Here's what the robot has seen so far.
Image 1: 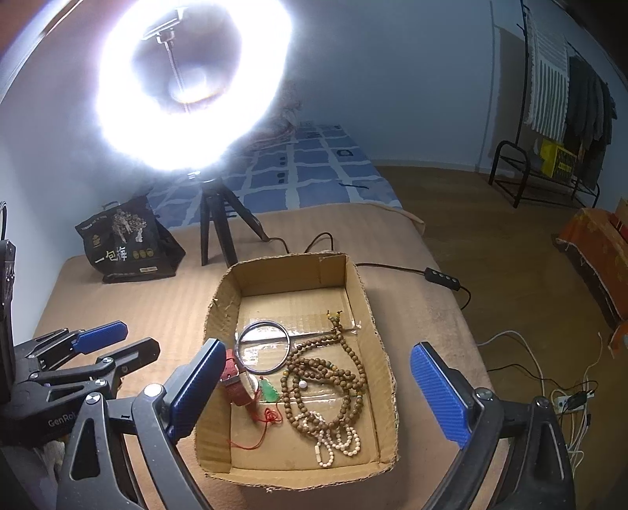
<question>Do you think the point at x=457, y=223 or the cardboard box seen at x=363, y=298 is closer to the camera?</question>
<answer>The cardboard box seen at x=363, y=298, it seems.</answer>
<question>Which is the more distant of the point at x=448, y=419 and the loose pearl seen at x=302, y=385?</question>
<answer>That's the loose pearl seen at x=302, y=385.</answer>
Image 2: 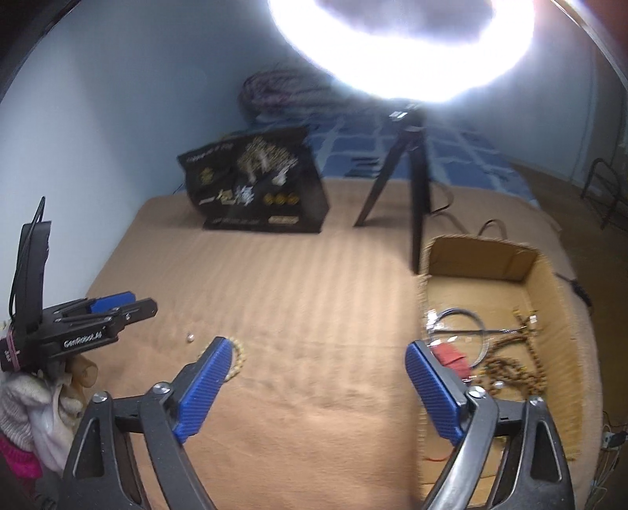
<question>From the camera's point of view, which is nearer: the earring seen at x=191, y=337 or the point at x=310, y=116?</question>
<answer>Closer: the earring seen at x=191, y=337</answer>
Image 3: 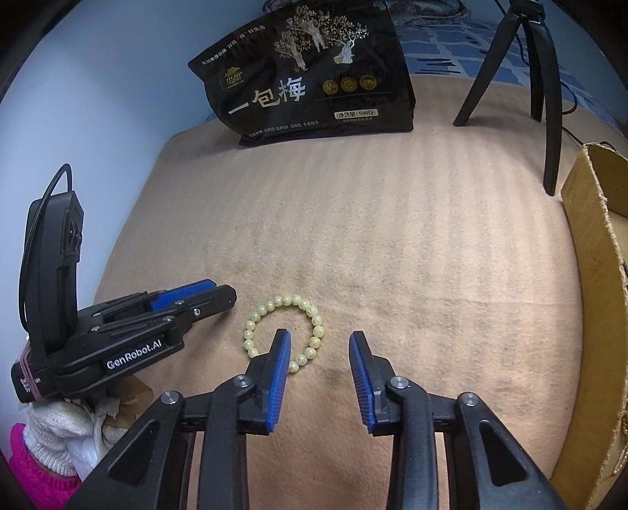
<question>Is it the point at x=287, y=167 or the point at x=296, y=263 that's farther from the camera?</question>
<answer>The point at x=287, y=167, by depth.</answer>
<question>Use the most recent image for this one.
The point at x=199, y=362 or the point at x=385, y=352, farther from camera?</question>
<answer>My answer is the point at x=199, y=362.</answer>
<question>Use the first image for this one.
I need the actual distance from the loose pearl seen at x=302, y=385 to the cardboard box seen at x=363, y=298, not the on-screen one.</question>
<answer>Approximately 0.118 meters.</answer>
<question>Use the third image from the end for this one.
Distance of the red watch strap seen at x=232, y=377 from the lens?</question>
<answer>Approximately 0.206 meters.</answer>
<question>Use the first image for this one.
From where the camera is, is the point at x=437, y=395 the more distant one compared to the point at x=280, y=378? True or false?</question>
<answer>False.</answer>
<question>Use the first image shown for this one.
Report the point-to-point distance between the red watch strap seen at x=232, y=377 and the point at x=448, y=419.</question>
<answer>0.195 meters or so.</answer>
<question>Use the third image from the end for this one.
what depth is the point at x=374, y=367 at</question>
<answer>About 0.230 meters from the camera.</answer>
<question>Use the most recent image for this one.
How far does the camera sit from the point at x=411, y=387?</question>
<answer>I'd say 0.073 meters.</answer>
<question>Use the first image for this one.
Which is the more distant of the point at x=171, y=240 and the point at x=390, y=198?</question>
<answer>Looks like the point at x=390, y=198.</answer>
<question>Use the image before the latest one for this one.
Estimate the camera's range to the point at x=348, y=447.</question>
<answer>It's 0.178 meters away.</answer>
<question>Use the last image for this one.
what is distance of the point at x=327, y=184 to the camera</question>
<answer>Somewhere near 0.209 meters.</answer>
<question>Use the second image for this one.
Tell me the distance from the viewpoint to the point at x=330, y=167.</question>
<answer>It's 0.532 meters away.</answer>
